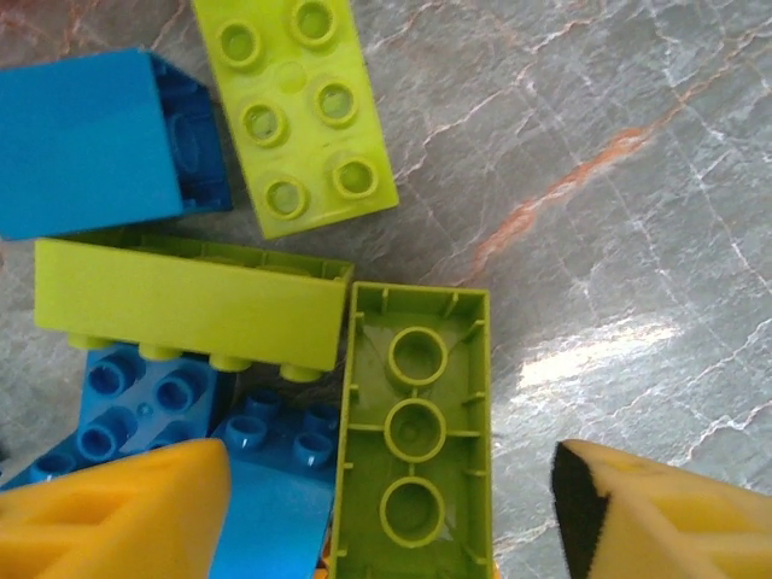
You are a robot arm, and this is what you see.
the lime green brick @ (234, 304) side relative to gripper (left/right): left
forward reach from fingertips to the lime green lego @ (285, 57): 4.1 cm
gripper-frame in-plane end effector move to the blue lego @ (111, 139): left by 5.3 cm, up by 5.9 cm
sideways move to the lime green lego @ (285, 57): left by 2.2 cm
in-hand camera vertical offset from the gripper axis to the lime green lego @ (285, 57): up by 7.3 cm
